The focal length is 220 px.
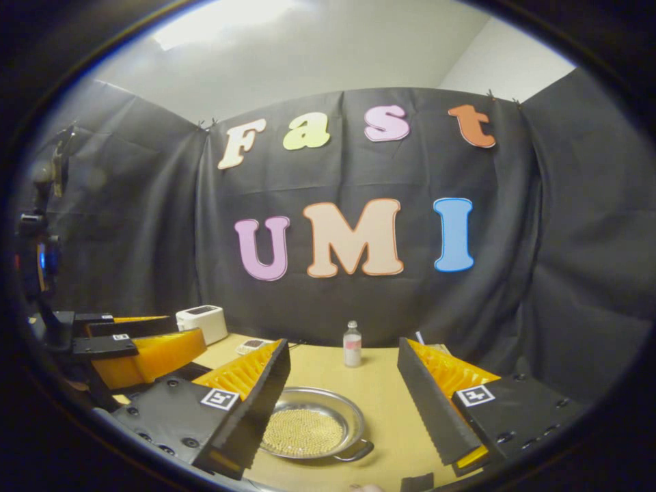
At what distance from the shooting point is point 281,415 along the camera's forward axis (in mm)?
402

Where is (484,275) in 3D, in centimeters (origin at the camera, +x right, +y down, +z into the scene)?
(65.0, 13.7, 74.1)

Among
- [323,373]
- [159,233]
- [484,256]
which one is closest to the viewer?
[323,373]

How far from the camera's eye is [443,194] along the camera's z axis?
0.794m

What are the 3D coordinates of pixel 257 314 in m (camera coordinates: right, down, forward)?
(-0.341, 0.370, 0.975)

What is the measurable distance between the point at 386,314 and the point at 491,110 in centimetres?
132.4

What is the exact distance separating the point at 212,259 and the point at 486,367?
61.07 inches

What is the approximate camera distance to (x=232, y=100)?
1.167 metres

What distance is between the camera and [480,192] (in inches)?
29.53

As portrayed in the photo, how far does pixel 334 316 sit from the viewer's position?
0.895 metres

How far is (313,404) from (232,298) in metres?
0.749

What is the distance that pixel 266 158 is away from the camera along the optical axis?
3.264ft

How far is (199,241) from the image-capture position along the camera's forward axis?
3.551ft

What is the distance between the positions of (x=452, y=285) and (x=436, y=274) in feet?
0.293

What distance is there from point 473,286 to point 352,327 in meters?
0.540

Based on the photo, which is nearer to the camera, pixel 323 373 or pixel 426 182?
pixel 323 373

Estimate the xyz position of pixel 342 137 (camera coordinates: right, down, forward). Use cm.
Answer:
(5.9, -56.9, 89.9)

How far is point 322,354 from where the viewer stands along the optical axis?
0.778 metres

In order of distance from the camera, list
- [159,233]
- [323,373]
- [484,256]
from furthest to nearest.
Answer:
1. [159,233]
2. [484,256]
3. [323,373]

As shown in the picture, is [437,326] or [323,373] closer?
[323,373]

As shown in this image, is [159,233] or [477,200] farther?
[159,233]

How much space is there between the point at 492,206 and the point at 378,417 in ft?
3.191

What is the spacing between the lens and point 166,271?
0.885 metres
